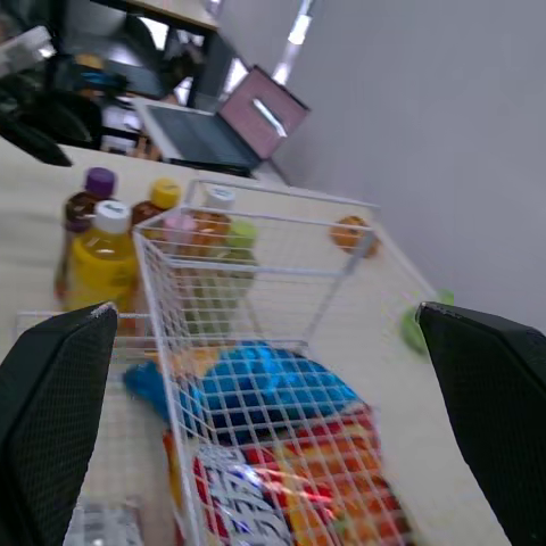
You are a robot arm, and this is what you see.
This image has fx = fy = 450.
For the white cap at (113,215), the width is 2.9 cm.
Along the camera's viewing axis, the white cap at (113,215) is 36.9 cm out.
